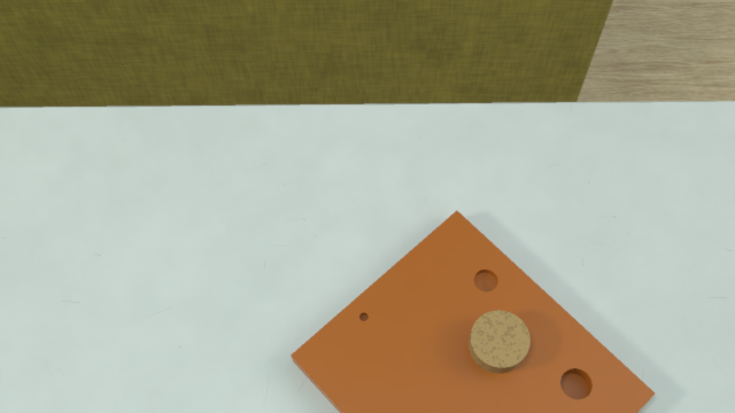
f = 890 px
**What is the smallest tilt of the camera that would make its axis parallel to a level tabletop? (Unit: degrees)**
64 deg

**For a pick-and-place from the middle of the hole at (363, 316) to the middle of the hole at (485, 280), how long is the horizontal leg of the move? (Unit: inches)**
3 inches

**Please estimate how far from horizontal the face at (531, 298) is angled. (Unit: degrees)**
0 deg

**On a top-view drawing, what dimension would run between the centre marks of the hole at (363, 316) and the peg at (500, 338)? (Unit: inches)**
3 inches

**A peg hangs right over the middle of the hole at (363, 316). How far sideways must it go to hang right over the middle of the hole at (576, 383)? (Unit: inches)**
5 inches

